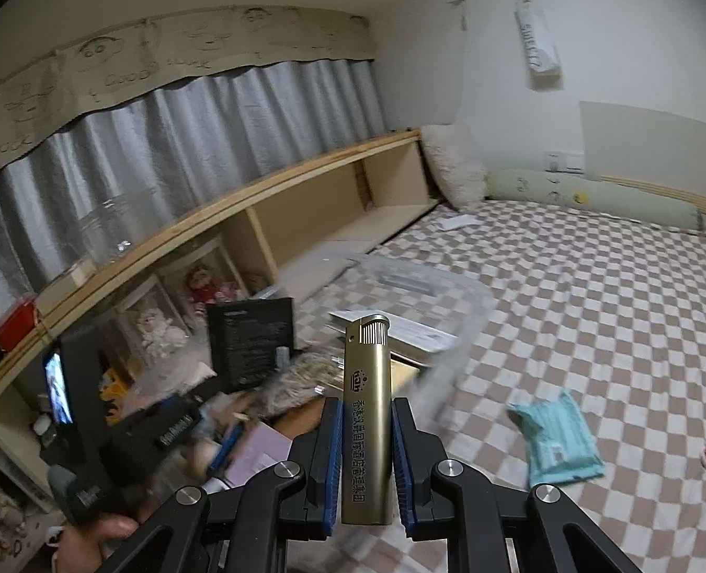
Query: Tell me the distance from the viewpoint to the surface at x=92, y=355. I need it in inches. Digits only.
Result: 5.7
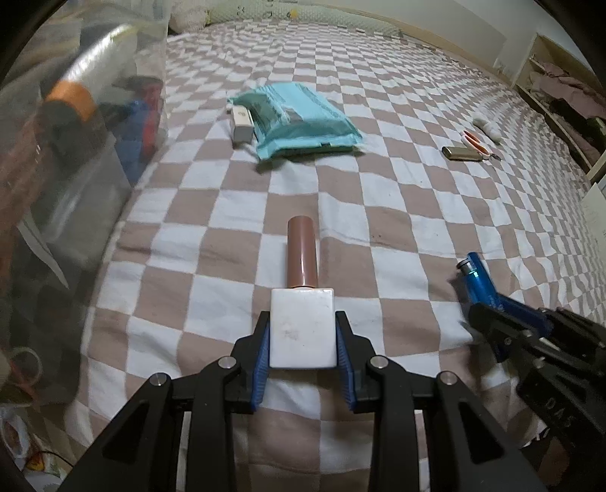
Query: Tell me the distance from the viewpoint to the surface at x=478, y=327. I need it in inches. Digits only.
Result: 4.5
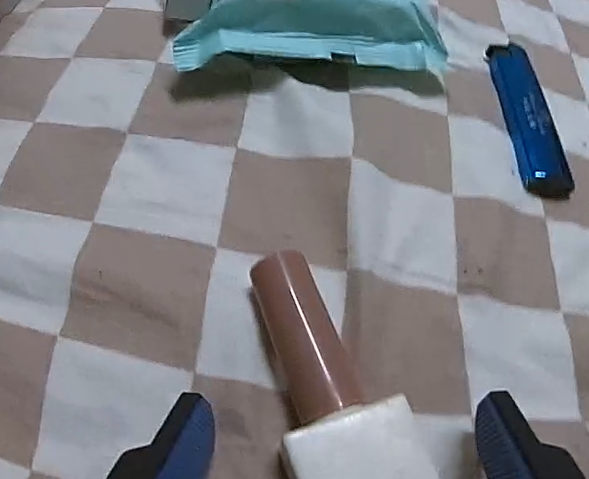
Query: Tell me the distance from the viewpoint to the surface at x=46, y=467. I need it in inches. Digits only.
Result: 4.2
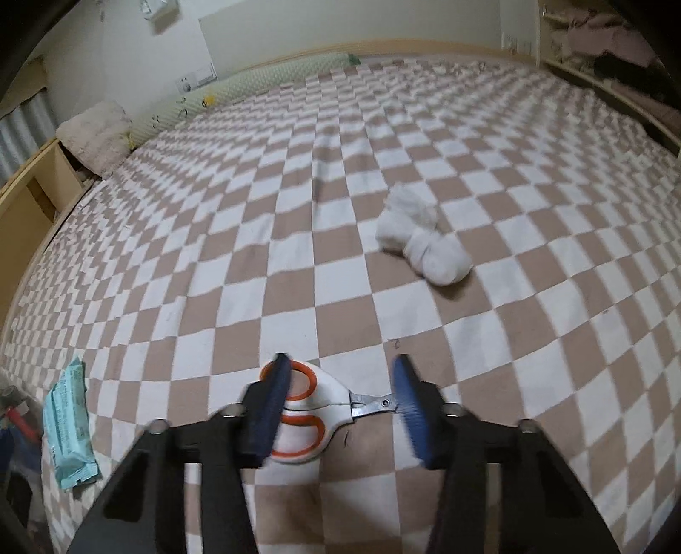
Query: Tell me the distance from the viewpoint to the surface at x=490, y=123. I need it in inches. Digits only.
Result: 11.6
